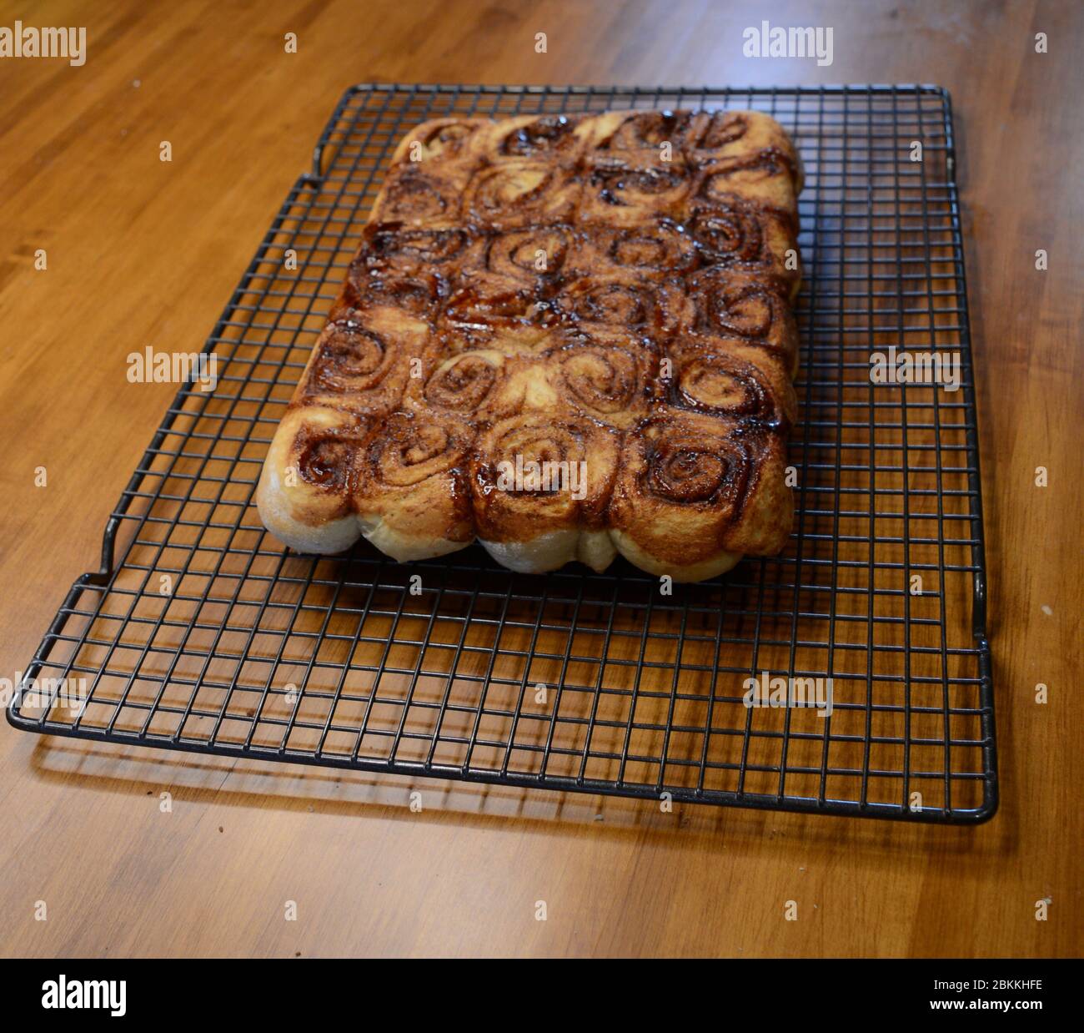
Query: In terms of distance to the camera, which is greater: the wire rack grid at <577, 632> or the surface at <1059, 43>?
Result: surface at <1059, 43>
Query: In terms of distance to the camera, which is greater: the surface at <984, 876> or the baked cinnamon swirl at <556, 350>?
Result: baked cinnamon swirl at <556, 350>
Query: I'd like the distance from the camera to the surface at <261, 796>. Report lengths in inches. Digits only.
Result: 27.8
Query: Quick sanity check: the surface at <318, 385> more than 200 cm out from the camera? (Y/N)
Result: N.
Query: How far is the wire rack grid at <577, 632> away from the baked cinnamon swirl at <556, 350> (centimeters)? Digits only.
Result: 13.0
